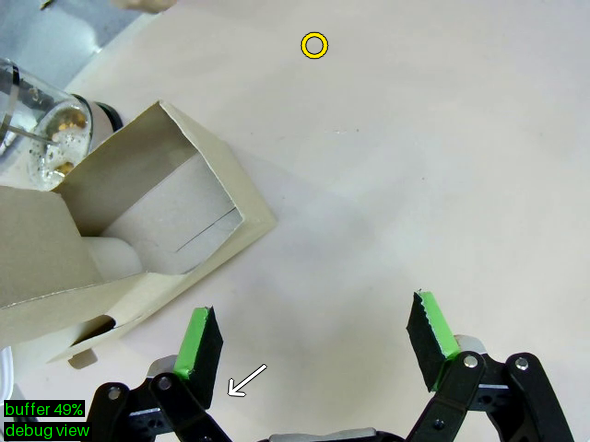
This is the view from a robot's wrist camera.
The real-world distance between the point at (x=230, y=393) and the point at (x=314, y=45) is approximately 29.2 centimetres.
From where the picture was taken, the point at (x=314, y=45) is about 24.8 centimetres away.
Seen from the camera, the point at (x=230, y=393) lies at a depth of 24.3 centimetres.
